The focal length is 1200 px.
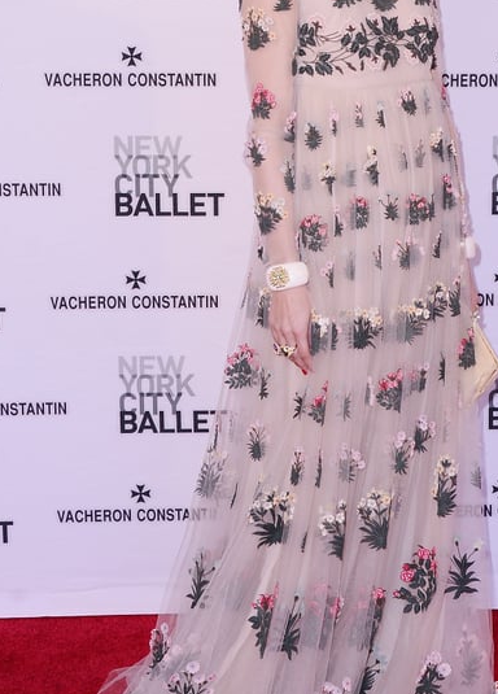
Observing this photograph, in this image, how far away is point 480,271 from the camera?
3470 mm

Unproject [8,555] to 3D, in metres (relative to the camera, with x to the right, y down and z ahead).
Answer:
(-0.71, 0.62, 3.64)

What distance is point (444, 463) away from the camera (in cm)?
263

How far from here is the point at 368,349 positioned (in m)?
2.45

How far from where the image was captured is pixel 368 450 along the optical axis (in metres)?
2.54

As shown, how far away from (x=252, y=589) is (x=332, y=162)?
0.91 metres

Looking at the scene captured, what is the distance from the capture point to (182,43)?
330 cm

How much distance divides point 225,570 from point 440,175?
96 centimetres

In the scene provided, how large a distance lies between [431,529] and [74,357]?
4.31 ft

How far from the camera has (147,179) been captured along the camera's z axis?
339cm

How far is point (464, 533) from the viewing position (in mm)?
2707

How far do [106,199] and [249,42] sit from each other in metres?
1.14

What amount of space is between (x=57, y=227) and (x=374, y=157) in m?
1.30

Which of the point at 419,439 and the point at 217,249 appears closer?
the point at 419,439

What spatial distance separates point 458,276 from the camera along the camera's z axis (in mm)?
2626

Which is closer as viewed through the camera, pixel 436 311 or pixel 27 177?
pixel 436 311

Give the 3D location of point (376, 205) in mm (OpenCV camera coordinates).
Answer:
(260, -288, 2422)

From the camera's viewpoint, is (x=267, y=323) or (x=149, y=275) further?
(x=149, y=275)

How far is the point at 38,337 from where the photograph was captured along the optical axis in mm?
3502

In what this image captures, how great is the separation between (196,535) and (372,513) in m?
0.40

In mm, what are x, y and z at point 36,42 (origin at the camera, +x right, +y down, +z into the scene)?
(-581, -837, 3303)
